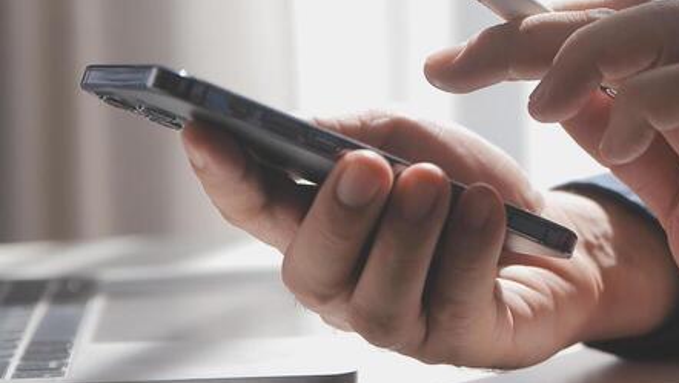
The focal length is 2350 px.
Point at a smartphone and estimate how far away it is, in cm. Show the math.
Pixel: (274, 134)
Edge pixels: (89, 69), (573, 245)
Apparent size = sqrt((573 - 89)^2 + (245 - 69)^2) = 515 px
Actual size ≈ 13.4 cm
Distance from the camera = focal length * actual size / apparent size = 2350 * 13.4 / 515 = 61.1 cm
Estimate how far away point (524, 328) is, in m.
0.704
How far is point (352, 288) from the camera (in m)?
0.662
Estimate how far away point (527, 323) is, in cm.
70.4
